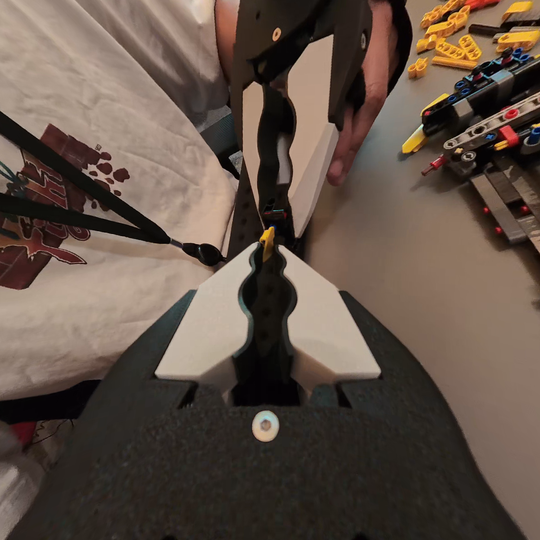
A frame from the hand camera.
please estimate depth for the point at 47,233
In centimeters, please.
20.6 centimeters

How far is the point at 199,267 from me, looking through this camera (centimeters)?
29.3 centimeters

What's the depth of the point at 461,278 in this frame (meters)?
0.156 meters

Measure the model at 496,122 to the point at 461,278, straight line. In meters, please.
0.103 meters

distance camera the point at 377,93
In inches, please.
5.5 inches

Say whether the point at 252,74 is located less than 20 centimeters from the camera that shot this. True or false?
true

